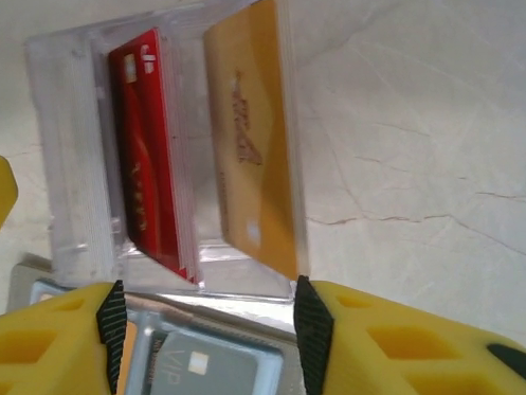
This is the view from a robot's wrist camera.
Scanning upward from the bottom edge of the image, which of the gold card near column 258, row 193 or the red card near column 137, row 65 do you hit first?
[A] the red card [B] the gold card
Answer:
B
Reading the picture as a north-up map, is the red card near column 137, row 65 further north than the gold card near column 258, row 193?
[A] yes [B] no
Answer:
A
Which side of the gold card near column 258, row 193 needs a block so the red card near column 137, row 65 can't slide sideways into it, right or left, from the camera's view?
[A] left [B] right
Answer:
A
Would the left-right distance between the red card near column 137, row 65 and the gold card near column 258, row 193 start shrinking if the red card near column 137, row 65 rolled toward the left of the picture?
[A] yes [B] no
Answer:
B
